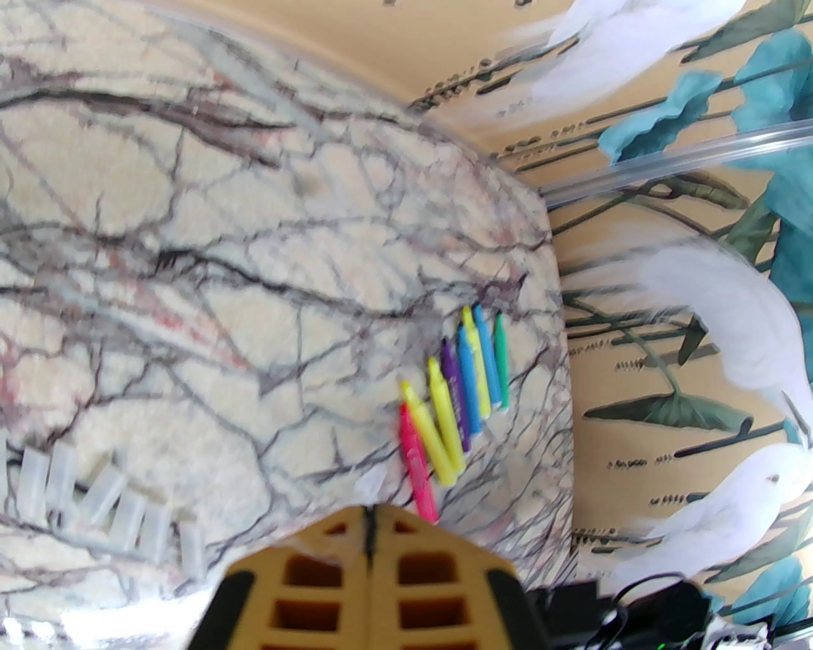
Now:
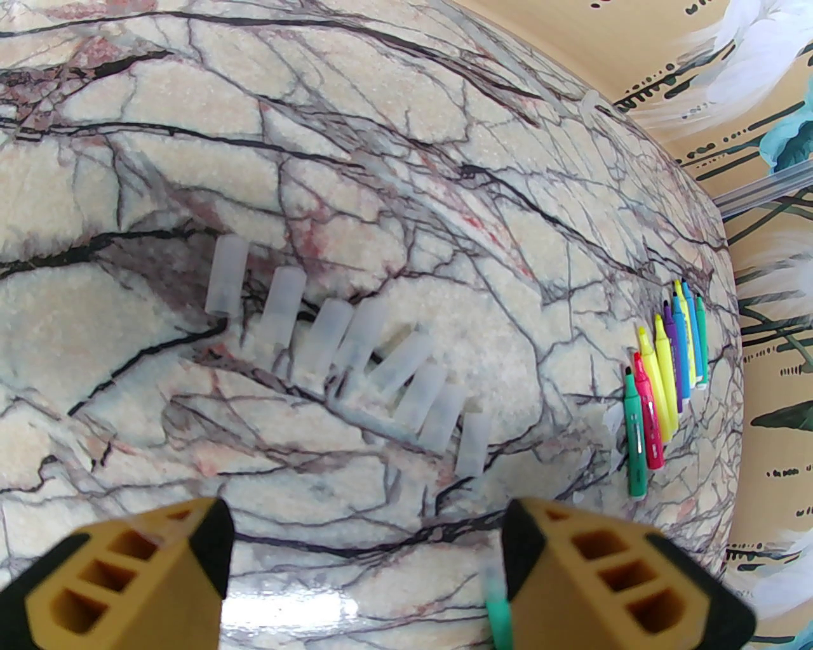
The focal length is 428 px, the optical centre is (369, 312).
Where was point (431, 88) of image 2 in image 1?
[135, 156]
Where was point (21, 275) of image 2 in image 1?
out of view
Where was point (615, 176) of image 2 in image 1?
[387, 202]
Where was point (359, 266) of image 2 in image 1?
[51, 405]
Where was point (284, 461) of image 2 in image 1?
[38, 580]
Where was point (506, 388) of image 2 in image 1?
[223, 488]
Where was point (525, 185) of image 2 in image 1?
[244, 253]
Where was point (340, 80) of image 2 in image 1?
[29, 178]
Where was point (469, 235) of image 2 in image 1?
[163, 339]
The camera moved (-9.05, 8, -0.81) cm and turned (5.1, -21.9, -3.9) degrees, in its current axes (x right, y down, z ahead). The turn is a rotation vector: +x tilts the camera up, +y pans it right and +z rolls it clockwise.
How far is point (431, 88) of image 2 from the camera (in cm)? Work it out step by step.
Match in image 1: (135, 156)
Lens distortion: too large to triangulate
Depth by eye ≈ 27.3 cm
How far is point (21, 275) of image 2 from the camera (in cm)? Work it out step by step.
Match in image 1: out of view, so can't triangulate
Depth by eye ≈ 14.6 cm
